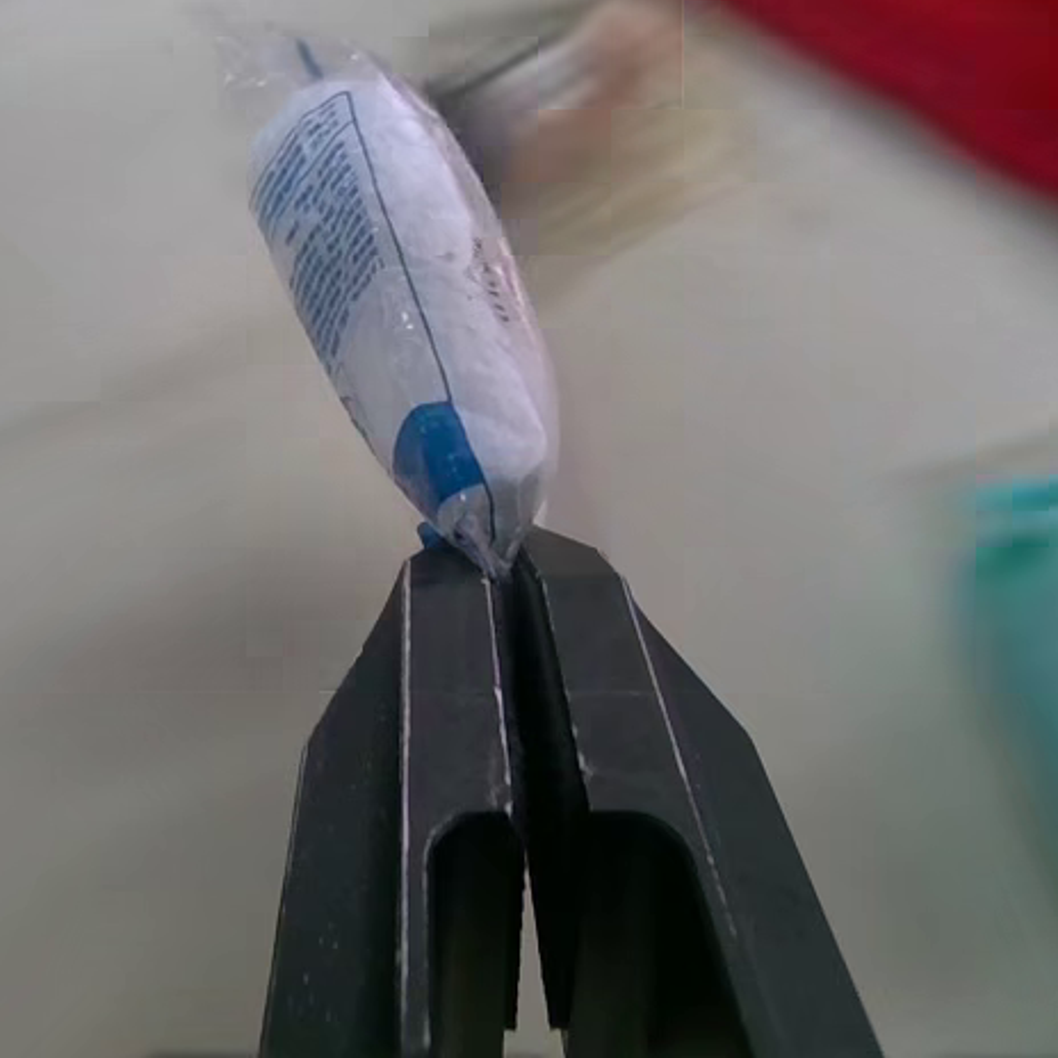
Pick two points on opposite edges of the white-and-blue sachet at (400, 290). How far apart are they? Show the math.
Real size ≈ 2.6 cm
Endpoints: (306, 334), (506, 241)
Size in pixels = sqrt((506 - 306)^2 + (334 - 241)^2) = 221 px
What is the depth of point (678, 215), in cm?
19.6
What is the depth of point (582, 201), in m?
0.196
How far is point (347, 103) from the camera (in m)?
0.108
